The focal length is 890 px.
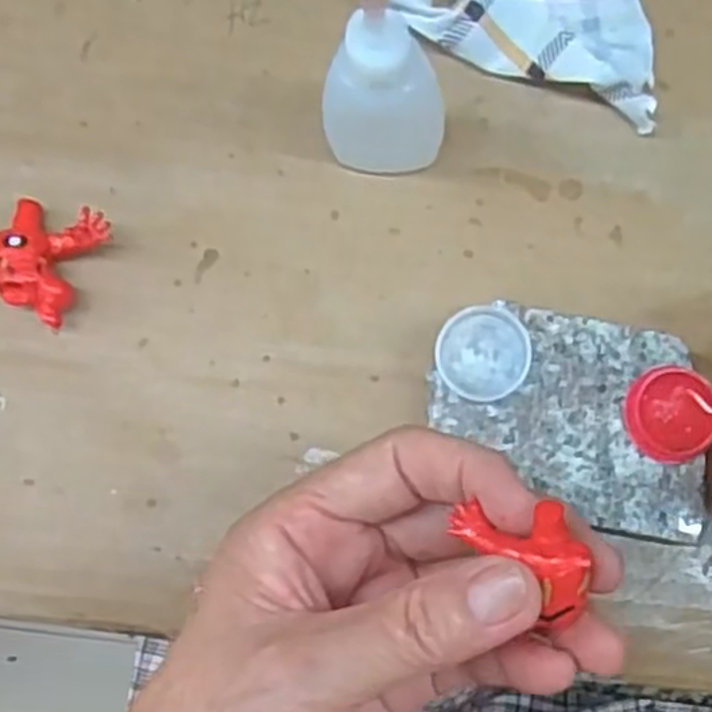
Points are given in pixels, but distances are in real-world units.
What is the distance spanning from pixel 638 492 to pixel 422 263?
0.321 feet

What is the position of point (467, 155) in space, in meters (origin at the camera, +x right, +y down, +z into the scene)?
(0.036, -0.063, 0.293)

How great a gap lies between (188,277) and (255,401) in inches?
1.72

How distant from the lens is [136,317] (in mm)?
290

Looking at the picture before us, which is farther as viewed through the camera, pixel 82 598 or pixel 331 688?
pixel 82 598

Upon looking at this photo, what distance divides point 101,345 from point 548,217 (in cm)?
14.4

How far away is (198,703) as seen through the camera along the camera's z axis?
192 mm

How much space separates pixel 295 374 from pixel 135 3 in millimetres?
127

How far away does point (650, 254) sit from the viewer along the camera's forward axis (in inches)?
11.10

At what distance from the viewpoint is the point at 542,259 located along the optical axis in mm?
284

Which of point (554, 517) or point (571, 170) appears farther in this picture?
point (571, 170)

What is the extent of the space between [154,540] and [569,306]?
14.6 cm

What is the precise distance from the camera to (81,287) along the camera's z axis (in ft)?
0.960

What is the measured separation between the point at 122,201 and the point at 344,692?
0.176m

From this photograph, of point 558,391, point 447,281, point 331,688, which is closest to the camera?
point 331,688

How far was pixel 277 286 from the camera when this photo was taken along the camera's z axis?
28.9 cm

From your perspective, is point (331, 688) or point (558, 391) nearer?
point (331, 688)

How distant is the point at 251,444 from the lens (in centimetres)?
27.9

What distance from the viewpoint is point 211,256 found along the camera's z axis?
293 mm

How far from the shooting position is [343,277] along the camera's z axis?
0.945ft

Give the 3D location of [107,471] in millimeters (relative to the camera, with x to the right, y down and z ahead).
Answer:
(-74, 36, 281)

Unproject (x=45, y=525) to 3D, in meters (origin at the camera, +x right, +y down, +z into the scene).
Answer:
(-0.092, 0.052, 0.280)

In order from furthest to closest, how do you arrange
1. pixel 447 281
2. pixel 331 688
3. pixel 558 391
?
pixel 447 281 > pixel 558 391 > pixel 331 688
